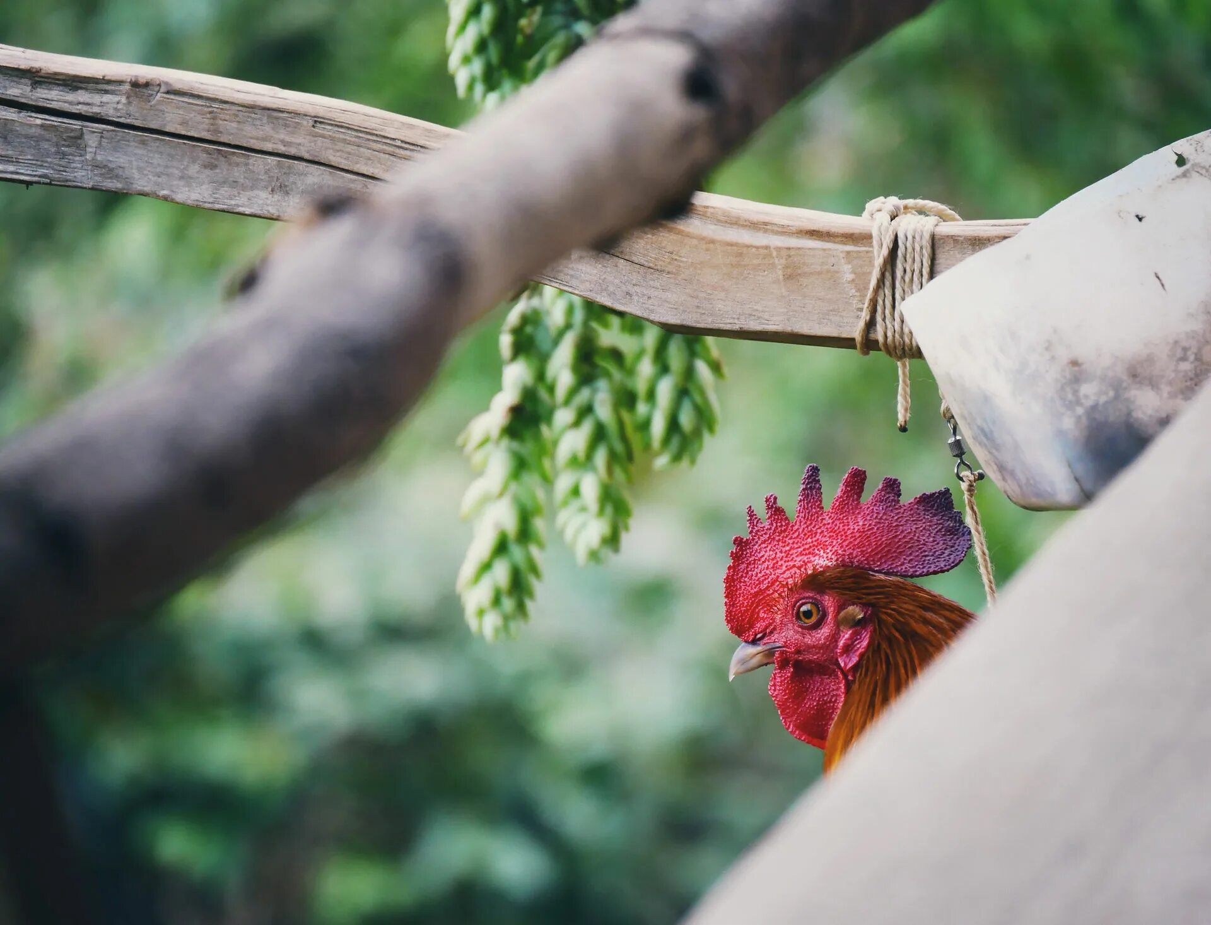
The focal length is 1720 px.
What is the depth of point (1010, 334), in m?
0.643
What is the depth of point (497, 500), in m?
0.913
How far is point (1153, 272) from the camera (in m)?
0.622
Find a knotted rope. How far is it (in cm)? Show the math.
Pixel: (897, 338)
Edge pixels: (883, 196), (992, 603)
Apparent size = sqrt((992 - 883)^2 + (603 - 196)^2) = 421 px
Physical size ≈ 17.8 cm
Depth = focal length * physical size / apparent size = 1720 * 17.8 / 421 = 72.7 cm
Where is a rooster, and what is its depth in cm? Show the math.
Pixel: (842, 603)
Edge pixels: (786, 727), (897, 482)
Apparent size = sqrt((897 - 786)^2 + (727 - 482)^2) = 269 px
Physical size ≈ 12.4 cm
Depth = focal length * physical size / apparent size = 1720 * 12.4 / 269 = 79.3 cm
